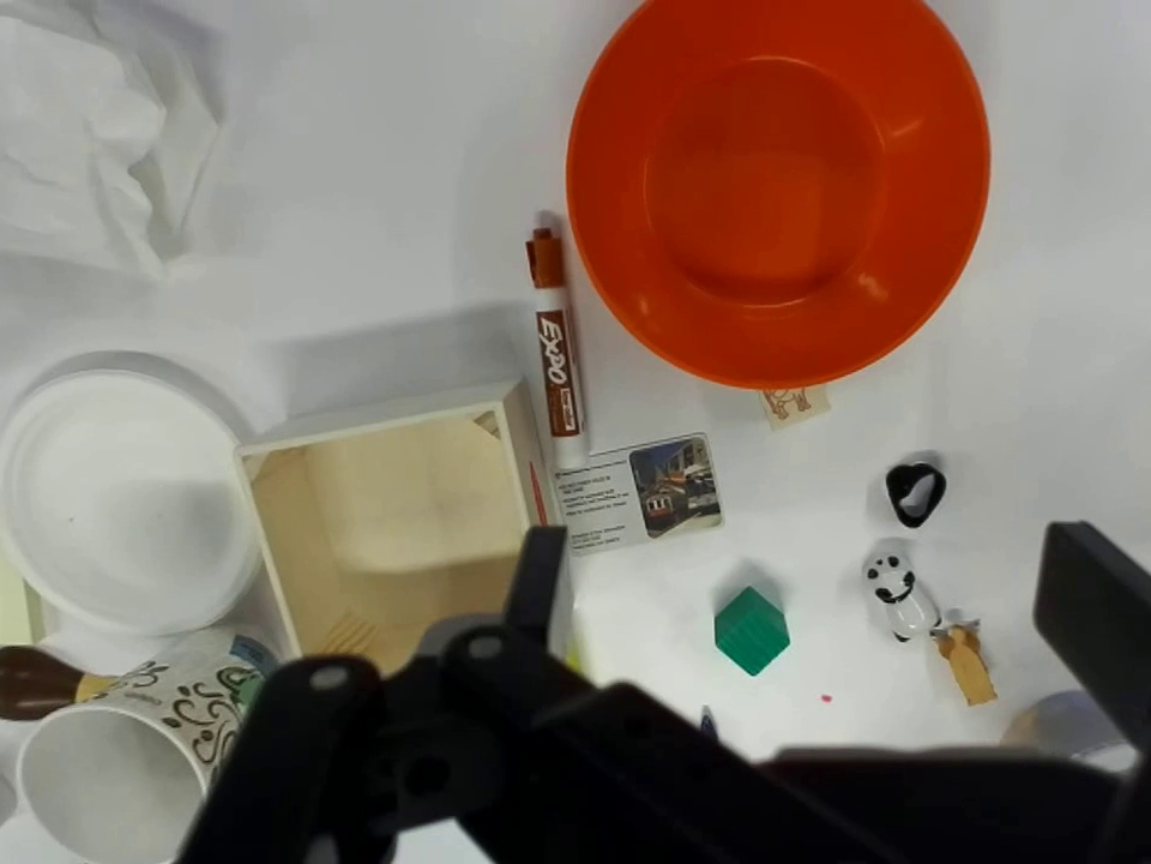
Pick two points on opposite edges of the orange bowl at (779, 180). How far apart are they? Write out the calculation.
Actual span ≈ 17.5 cm
Edge pixels: (567, 195), (988, 195)
Apparent span = 988 - 567 = 421 px
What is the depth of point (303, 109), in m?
0.433
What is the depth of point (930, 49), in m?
0.353
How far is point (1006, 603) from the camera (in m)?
0.491
